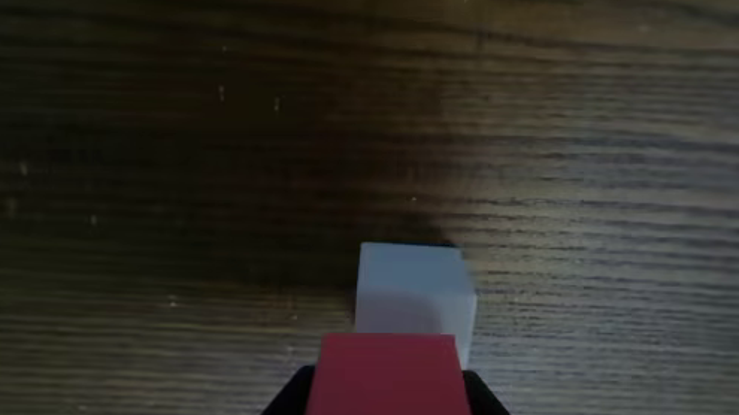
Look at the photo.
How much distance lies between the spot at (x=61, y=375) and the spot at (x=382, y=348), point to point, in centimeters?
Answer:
about 10.7 centimeters
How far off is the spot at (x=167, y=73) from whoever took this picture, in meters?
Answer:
about 0.115 meters
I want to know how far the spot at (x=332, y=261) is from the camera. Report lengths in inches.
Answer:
about 5.1 inches
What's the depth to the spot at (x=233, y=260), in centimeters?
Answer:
about 12.9 centimeters
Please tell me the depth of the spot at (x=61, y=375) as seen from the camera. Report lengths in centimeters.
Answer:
about 14.0 centimeters
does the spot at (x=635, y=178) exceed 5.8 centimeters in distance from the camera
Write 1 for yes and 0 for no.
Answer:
1
